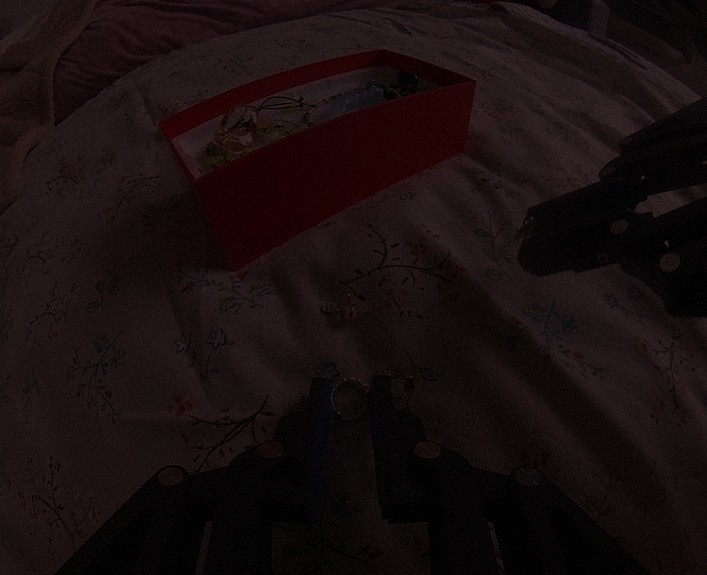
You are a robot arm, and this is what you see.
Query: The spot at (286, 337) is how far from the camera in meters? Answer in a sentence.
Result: Relative to the camera, the spot at (286, 337) sits at a depth of 0.132 m.
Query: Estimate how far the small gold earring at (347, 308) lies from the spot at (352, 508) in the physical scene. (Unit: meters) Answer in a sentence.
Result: The vector from the spot at (352, 508) to the small gold earring at (347, 308) has a length of 0.081 m.
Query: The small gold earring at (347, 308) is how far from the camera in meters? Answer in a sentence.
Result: From the lens, the small gold earring at (347, 308) is about 0.139 m away.
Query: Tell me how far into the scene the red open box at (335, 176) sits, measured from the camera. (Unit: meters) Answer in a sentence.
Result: Seen from the camera, the red open box at (335, 176) lies at a depth of 0.156 m.
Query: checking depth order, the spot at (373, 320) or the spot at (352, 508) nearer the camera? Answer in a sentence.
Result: Of the spot at (373, 320) and the spot at (352, 508), the one in front from the camera's view is the spot at (352, 508).
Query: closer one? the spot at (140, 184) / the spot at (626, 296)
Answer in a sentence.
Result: Depth-wise, of the spot at (140, 184) and the spot at (626, 296), the nearer is the spot at (626, 296).
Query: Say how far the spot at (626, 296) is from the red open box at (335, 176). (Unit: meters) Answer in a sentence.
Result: The segment joining the spot at (626, 296) and the red open box at (335, 176) has a length of 0.170 m.
